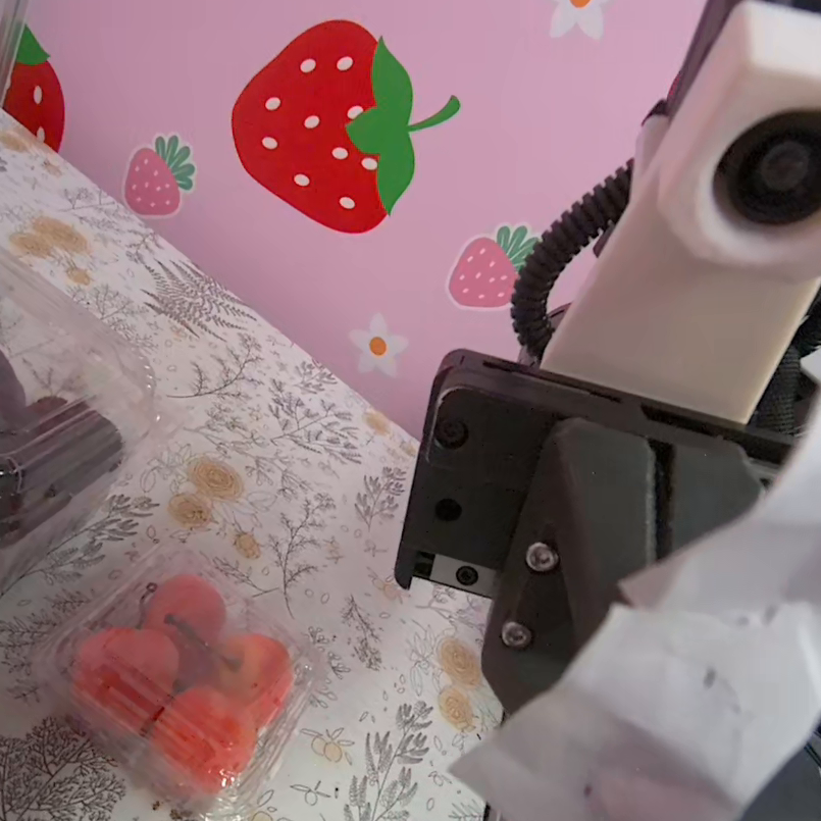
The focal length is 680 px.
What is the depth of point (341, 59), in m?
0.615
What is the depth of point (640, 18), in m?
0.544
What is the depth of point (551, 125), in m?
0.587
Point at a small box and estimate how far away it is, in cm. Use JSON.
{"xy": [177, 668], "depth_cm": 27.7}
